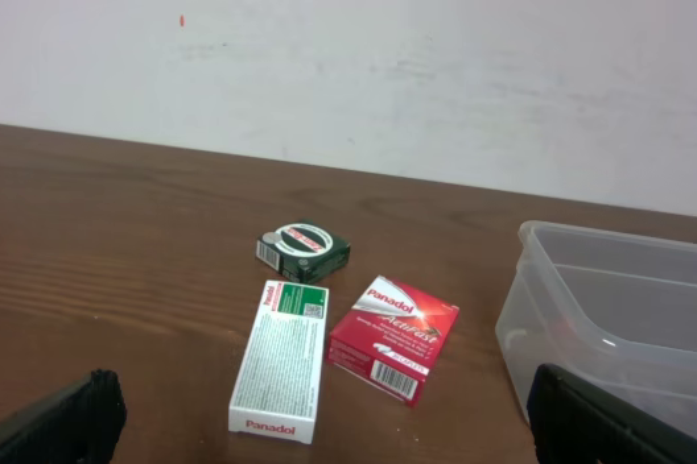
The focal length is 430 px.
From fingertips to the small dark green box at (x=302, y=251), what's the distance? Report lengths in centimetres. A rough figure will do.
29 centimetres.

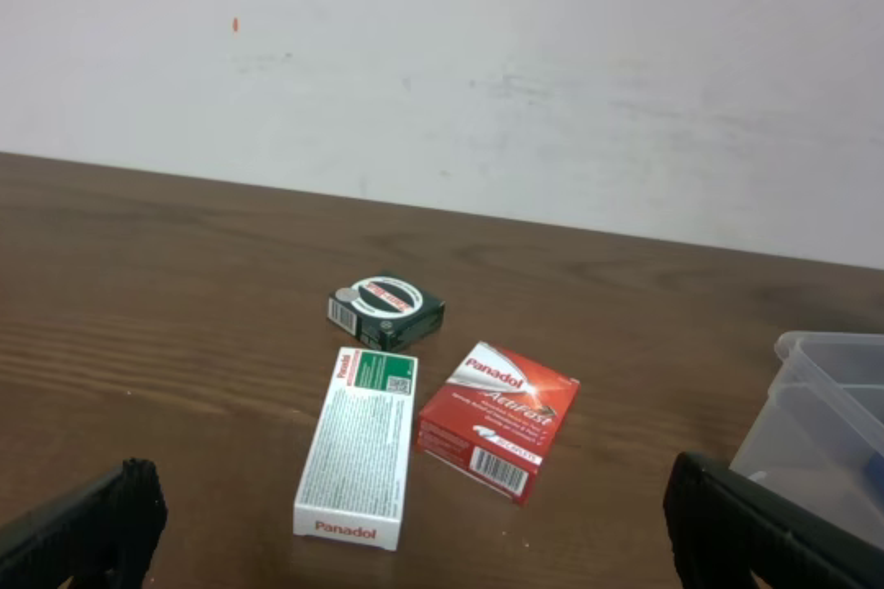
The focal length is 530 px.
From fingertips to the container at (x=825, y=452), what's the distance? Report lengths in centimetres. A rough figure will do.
25 centimetres.

